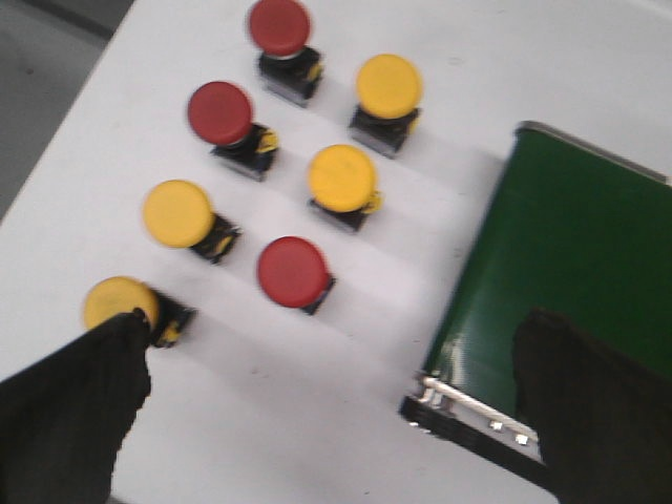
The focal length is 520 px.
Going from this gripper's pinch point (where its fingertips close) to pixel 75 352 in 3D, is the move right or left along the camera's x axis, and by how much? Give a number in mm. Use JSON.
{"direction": "left", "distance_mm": 45}

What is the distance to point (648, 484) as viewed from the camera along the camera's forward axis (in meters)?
0.068

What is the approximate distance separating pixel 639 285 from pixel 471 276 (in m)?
0.086

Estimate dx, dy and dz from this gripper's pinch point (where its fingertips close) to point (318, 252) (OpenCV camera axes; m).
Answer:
(-0.009, -0.021, 0.156)

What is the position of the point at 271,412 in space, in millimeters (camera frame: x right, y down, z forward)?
(-41, 115, 328)

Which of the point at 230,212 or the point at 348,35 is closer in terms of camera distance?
the point at 230,212

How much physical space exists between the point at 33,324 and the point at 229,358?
13.1 centimetres

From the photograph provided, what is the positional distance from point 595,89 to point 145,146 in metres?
0.318

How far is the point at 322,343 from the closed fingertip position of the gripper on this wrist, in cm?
22.3

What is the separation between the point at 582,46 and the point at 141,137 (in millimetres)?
319

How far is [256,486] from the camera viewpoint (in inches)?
12.63

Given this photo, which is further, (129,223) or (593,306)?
(129,223)

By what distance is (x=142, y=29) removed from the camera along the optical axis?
38.2 cm

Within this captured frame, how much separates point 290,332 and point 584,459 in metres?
0.264

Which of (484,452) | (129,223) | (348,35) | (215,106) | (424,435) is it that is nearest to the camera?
(484,452)

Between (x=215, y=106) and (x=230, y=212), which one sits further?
(x=230, y=212)

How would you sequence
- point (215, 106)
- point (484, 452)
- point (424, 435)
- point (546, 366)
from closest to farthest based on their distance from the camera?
point (546, 366), point (484, 452), point (215, 106), point (424, 435)

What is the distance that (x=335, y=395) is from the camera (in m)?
0.330

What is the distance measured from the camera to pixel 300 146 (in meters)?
0.362

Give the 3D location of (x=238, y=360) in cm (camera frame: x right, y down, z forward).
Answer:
(-6.3, 8.4, 33.5)

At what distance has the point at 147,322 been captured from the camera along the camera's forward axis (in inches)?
4.09

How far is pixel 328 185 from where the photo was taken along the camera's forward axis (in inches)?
10.99

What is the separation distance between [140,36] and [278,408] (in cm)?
28.1

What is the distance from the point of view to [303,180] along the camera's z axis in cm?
35.7

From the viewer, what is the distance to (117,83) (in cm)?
37.3

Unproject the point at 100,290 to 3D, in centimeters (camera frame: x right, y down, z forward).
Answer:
(-12.3, 3.1, 27.0)

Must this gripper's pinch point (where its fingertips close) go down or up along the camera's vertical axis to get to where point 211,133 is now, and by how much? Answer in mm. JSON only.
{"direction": "up", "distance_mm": 86}
